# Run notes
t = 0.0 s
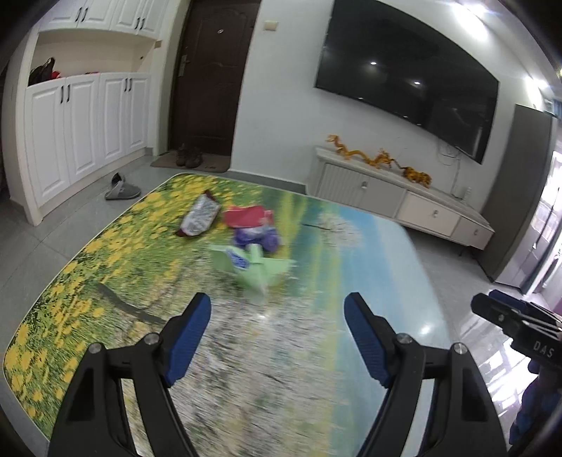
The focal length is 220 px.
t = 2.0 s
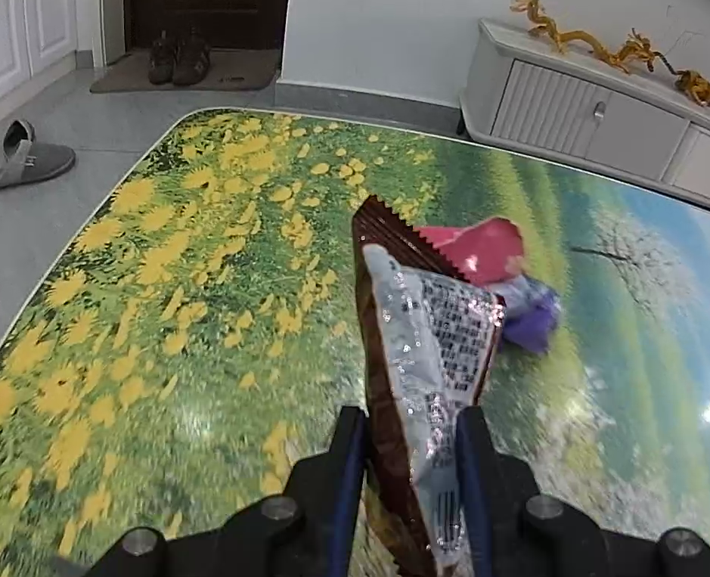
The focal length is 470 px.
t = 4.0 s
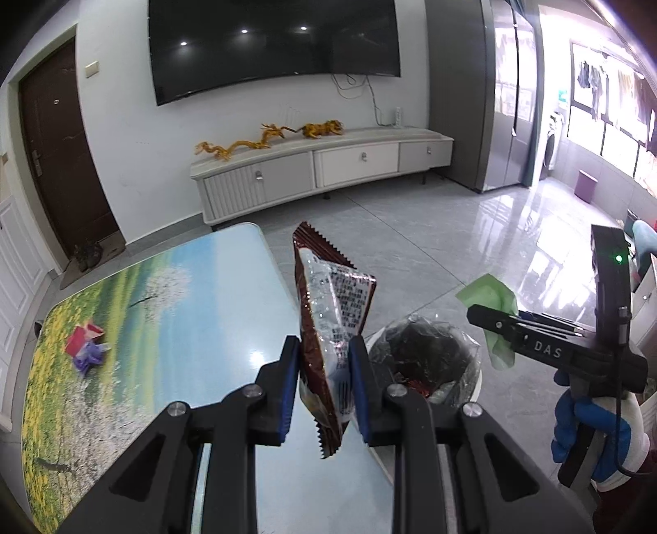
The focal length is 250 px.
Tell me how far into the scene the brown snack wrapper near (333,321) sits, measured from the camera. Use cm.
11.1 cm

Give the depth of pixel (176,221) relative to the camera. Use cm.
135.3 cm

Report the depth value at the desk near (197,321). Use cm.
29.2 cm

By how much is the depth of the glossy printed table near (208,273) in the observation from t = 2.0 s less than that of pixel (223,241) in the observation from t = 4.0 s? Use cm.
17.2 cm

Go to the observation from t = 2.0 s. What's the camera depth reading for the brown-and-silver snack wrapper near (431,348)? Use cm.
11.4 cm

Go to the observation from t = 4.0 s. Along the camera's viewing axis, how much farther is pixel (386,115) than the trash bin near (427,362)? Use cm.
104.7 cm

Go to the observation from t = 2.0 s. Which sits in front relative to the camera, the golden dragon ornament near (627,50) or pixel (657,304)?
Pixel (657,304)

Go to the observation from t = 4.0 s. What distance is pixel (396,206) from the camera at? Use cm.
146.3 cm

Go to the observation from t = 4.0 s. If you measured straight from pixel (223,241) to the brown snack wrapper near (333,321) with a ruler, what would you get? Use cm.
37.1 cm

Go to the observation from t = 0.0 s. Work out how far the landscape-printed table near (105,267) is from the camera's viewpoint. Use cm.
22.1 cm

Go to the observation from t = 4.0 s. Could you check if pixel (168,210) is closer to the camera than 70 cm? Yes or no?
No

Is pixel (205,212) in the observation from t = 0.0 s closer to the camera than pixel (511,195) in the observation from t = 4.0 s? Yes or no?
Yes

